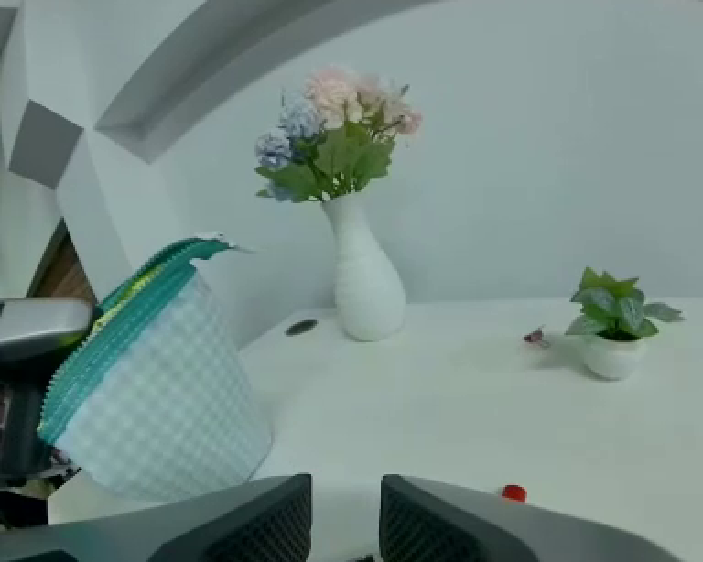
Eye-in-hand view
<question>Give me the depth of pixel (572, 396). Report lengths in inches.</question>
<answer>Approximately 7.3 inches.</answer>
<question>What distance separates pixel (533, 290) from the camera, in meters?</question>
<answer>Looks like 0.544 meters.</answer>
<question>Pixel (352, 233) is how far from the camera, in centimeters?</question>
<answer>Its depth is about 36.3 centimeters.</answer>
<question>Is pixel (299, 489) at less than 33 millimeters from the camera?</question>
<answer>no</answer>
